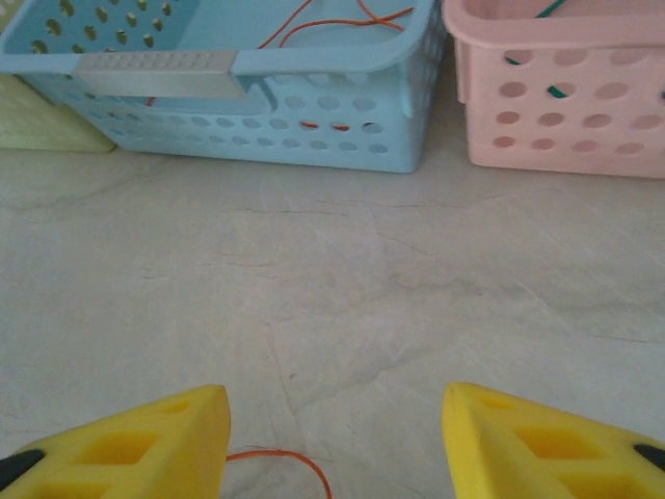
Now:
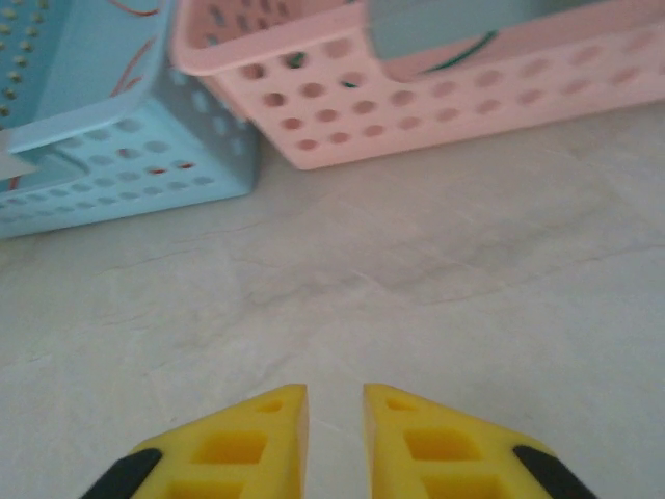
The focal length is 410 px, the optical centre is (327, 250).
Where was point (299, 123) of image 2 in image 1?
[516, 119]
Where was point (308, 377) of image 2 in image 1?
[449, 374]
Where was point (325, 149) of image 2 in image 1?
[518, 151]
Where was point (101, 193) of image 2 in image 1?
[265, 134]
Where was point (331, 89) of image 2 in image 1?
[582, 95]
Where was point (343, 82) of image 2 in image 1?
[600, 91]
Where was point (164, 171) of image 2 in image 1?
[347, 129]
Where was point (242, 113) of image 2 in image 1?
[466, 93]
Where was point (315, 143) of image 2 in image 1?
[512, 143]
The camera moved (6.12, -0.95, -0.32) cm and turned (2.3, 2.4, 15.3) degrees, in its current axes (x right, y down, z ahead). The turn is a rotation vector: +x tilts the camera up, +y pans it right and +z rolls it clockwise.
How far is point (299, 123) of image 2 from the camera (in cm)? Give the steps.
Same point in image 1: (516, 119)
Lens distortion: small
Corrected for the turn = (516, 119) rotated by (-2.3, -2.4, -15.3) degrees = (456, 97)
Disparity in x = 456 − 299 = 157 px
Pixels from centre = 456 − 327 = 129 px
Depth = (focal length × move right − pixels from centre × move ahead) ÷ disparity = (410 × 6.12 − 129 × (-0.32)) ÷ 157 = (2509.2 − (-41.28)) ÷ 157 = 2550.48 ÷ 157 = 16.2 cm
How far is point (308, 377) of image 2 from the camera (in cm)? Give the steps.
Same point in image 1: (449, 374)
Lens distortion: small
Corrected for the turn = (449, 374) rotated by (-2.3, -2.4, -15.3) degrees = (462, 356)
Disparity in x = 462 − 308 = 154 px
Pixels from centre = 462 − 327 = 135 px
Depth = (focal length × move right − pixels from centre × move ahead) ÷ disparity = (410 × 6.12 − 135 × (-0.32)) ÷ 154 = (2509.2 − (-43.2)) ÷ 154 = 2552.4 ÷ 154 = 16.6 cm
